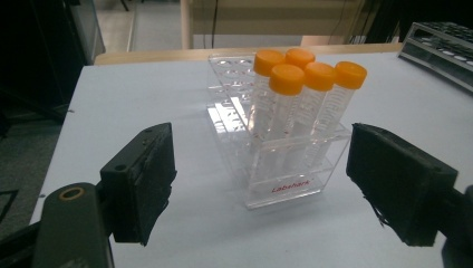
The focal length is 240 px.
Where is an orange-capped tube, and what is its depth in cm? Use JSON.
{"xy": [299, 57], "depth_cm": 16.5}
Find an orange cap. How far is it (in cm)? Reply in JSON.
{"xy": [351, 74], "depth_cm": 15.5}
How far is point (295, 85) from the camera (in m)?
0.143
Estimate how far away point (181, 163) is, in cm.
24.2
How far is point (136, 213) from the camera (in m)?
0.066
